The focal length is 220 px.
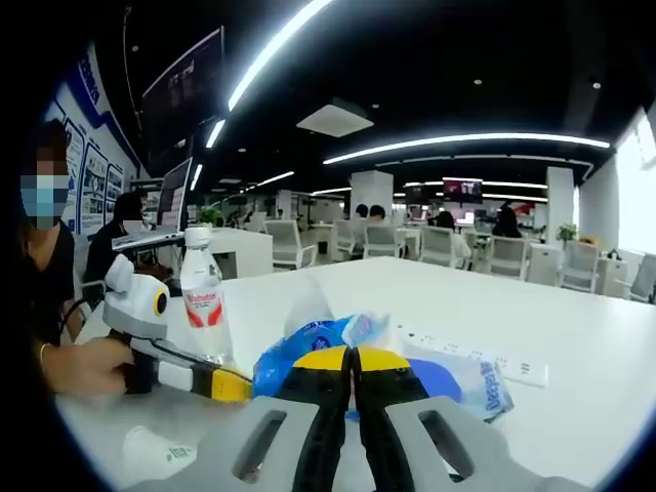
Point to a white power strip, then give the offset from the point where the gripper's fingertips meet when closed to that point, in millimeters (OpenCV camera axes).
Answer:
(472,354), offset (180, 104, 141)

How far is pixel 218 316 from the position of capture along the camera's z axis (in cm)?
21.8

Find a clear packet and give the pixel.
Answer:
(482, 381)

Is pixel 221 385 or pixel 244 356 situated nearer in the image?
pixel 221 385

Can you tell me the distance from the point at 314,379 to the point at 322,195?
5159mm

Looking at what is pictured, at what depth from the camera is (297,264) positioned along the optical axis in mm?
2454

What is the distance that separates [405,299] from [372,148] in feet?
13.805

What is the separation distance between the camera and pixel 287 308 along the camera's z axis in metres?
0.447

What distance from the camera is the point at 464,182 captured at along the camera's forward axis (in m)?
2.780

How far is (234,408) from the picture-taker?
0.527 ft

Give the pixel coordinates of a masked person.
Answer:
[46, 267]

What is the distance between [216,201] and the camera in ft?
16.089

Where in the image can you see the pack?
[302, 343]

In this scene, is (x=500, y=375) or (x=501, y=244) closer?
(x=500, y=375)

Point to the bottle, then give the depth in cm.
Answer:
(204, 305), 20.4 cm

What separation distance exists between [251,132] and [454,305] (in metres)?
4.577

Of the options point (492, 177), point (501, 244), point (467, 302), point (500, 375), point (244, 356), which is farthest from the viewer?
point (492, 177)

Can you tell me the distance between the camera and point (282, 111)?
2.985 m

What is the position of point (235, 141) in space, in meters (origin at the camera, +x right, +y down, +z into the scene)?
(-2.463, -2.386, 3.897)

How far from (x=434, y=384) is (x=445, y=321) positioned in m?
0.220

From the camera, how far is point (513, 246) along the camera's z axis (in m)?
1.942

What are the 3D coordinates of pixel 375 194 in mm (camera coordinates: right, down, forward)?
(592, -1192, 4487)
